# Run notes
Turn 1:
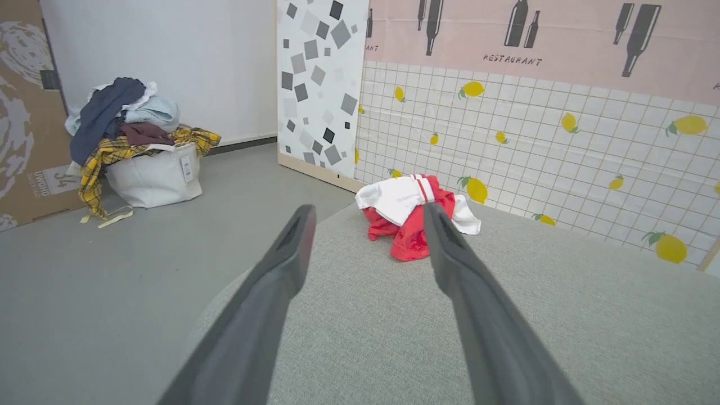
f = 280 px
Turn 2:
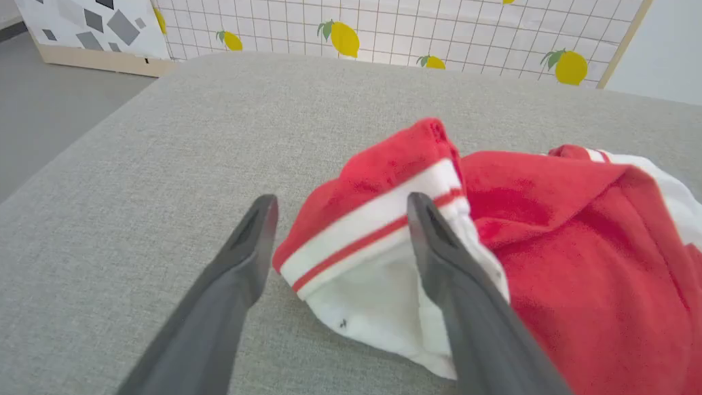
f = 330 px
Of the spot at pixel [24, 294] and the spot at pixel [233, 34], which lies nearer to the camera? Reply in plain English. When the spot at pixel [24, 294] and the spot at pixel [233, 34] are compared by distance to the camera, the closer is the spot at pixel [24, 294].
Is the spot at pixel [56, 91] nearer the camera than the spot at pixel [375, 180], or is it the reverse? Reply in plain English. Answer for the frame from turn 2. Of the spot at pixel [56, 91] and the spot at pixel [375, 180], the one in front from the camera's view is the spot at pixel [375, 180].
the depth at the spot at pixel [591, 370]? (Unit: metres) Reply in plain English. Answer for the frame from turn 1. The distance from the camera to the spot at pixel [591, 370] is 0.240 meters.
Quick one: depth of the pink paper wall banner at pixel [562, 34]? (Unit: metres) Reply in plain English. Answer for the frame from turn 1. The depth of the pink paper wall banner at pixel [562, 34] is 0.776 meters.
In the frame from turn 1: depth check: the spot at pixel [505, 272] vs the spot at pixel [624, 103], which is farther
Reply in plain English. Between the spot at pixel [505, 272] and the spot at pixel [624, 103], the object deeper in the scene is the spot at pixel [624, 103].
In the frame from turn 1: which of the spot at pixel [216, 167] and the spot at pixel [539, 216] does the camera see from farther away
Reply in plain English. Looking at the spot at pixel [216, 167] and the spot at pixel [539, 216], the one further back is the spot at pixel [216, 167].
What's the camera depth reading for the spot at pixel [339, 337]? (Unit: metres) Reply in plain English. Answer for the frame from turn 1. The range from the camera to the spot at pixel [339, 337] is 0.270 meters.
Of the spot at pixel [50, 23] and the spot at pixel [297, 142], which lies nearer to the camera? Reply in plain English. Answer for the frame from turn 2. Of the spot at pixel [297, 142] and the spot at pixel [50, 23], the one nearer the lens is the spot at pixel [297, 142].
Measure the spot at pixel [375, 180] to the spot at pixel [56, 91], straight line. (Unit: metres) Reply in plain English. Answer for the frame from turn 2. The estimated distance from the spot at pixel [56, 91] to the spot at pixel [375, 180] is 1.374 meters.
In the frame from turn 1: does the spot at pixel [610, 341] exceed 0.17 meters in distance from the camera yes
